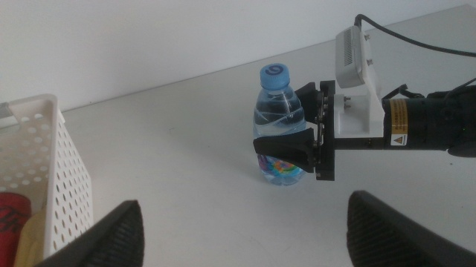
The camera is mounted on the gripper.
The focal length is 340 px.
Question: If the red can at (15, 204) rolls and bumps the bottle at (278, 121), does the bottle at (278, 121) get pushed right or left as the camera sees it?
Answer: right

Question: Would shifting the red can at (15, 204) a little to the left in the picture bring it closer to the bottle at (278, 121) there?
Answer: no

